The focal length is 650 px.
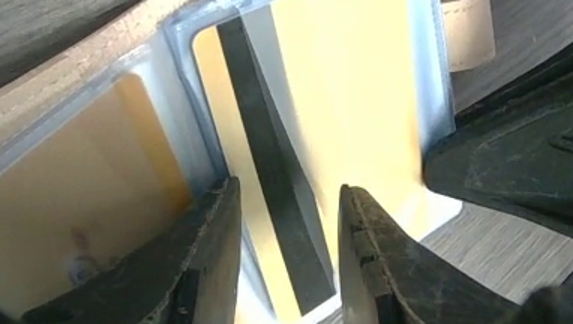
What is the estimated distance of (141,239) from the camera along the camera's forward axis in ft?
0.46

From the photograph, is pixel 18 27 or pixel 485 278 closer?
pixel 18 27

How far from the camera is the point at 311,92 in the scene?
0.501ft

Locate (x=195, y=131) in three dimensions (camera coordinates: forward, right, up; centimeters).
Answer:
(14.2, -2.0, 0.7)

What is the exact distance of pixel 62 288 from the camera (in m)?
0.13

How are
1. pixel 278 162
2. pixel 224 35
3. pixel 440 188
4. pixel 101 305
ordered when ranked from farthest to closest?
pixel 440 188, pixel 278 162, pixel 224 35, pixel 101 305

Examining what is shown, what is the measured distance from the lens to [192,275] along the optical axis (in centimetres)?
9.2

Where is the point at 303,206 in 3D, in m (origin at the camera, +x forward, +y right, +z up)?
(0.165, 0.004, -0.011)

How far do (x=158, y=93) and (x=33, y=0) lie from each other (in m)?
0.03

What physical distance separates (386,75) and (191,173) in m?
0.06

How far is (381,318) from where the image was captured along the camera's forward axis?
0.251ft

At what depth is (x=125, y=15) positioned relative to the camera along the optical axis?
0.12 meters

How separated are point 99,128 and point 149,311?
0.06 meters

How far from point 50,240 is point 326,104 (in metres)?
0.07

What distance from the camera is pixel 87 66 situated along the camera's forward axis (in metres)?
0.12

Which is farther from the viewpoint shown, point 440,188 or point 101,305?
point 440,188

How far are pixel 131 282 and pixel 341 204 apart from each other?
58 millimetres

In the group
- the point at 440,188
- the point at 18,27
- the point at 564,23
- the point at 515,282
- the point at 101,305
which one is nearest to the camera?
the point at 101,305

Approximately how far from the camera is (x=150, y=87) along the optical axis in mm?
131

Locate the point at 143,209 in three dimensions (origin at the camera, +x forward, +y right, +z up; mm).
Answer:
(138, -30, -10)

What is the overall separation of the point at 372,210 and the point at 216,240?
3.1cm

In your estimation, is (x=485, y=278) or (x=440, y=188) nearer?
(x=440, y=188)

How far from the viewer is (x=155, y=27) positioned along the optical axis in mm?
129
